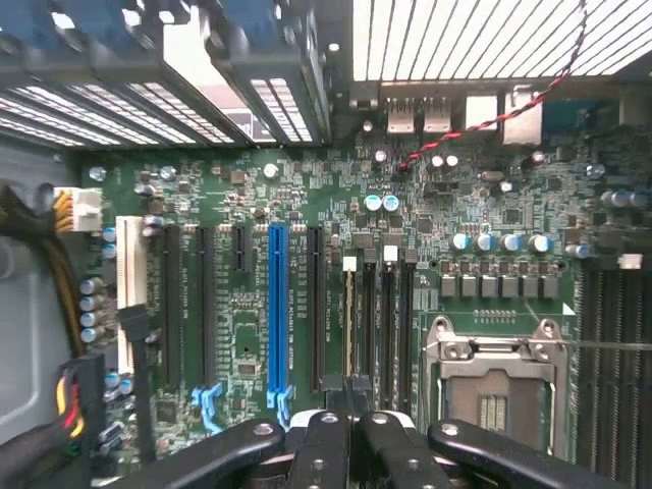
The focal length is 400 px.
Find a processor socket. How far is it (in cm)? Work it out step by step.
Position in the image: (499, 384)
Edge pixels: (426, 384), (567, 389)
Span in the image = sqrt((567 - 426)^2 + (389 - 384)^2) = 141 px
Actual span ≈ 7.4 cm
Depth = focal length * actual span / span in the image = 400 * 7.4 / 141 = 21.0 cm
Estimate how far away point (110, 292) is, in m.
0.230
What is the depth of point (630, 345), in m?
0.207
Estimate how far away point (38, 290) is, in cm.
20.7
